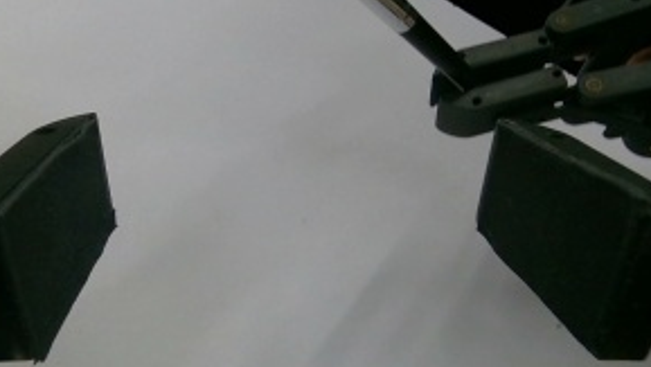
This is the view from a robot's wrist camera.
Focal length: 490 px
Can you tell how far the spot at <404, 1> is from the camera? Reply in plain English.

Somewhere near 0.133 meters.

What depth does the camera see the spot at <388, 43> at? Reply in plain English.

Maybe 0.418 meters.

In this picture, how far from the camera is the spot at <591, 248>? Reply in plain English.

It's roughly 0.081 meters from the lens.

